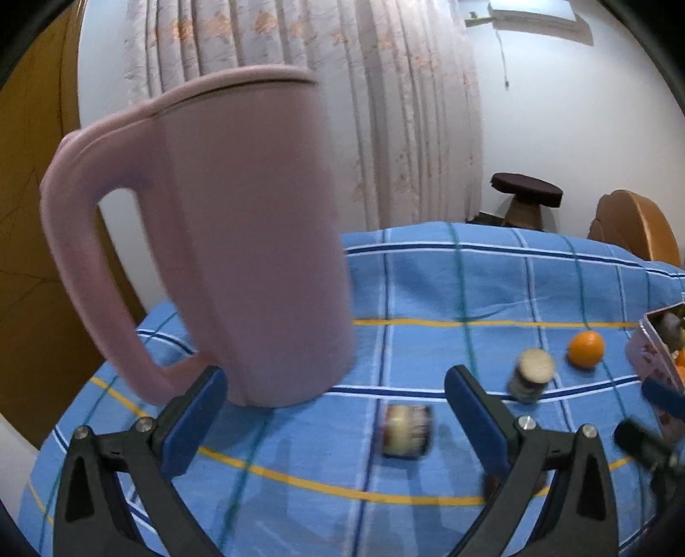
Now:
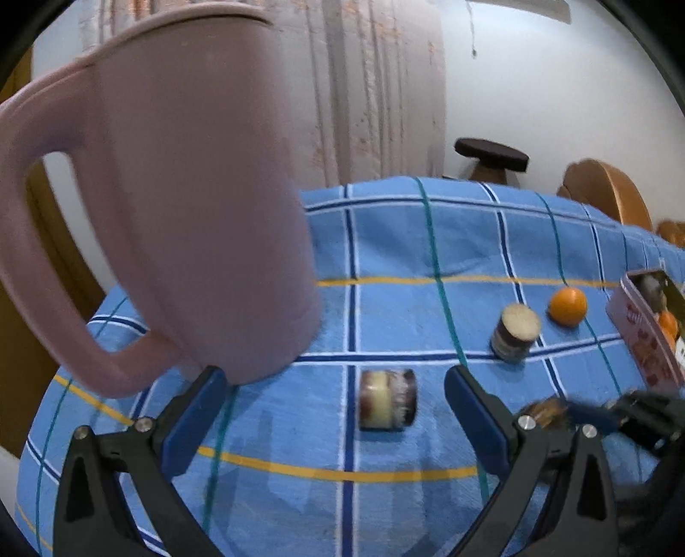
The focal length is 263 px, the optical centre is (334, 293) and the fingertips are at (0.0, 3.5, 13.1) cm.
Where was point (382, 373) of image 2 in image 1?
[404, 407]
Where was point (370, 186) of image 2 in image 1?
[406, 231]
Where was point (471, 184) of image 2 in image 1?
[501, 229]
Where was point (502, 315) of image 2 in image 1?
[520, 358]
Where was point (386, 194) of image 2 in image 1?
[421, 240]
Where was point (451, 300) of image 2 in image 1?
[476, 343]
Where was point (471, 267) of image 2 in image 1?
[497, 311]
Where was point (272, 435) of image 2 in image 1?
[299, 453]
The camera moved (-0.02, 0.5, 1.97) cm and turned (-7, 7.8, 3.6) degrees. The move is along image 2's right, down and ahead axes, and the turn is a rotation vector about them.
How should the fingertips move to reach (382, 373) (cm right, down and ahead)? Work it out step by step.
Match in image 1: (404, 407)
Lens distortion: too large to triangulate
Depth ≈ 13.2 cm
Right of the camera ≈ 2.5 cm
Down from the camera ≈ 4.2 cm
From the fingertips = (right, down, depth) - fingertips = (2.5, 4.2, 13.2) - (0.0, 3.5, 13.1) = (2.5, 0.7, 0.1) cm
Between the fingers? maybe
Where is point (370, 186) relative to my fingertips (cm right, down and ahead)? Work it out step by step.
Match in image 1: (406, 231)
Lens distortion: small
Corrected for the turn = (406, 231) rotated by (7, -7.8, -3.6) degrees = (366, 195)
Disparity in y = 195 - 186 = 9 px, too small to triangulate
Depth ≈ 24.9 cm
Right of the camera ≈ 3.6 cm
Down from the camera ≈ -10.8 cm
From the fingertips = (right, down, depth) - fingertips = (3.6, -10.8, 24.9) - (0.0, 3.5, 13.1) = (3.6, -14.3, 11.8) cm
Between the fingers? no
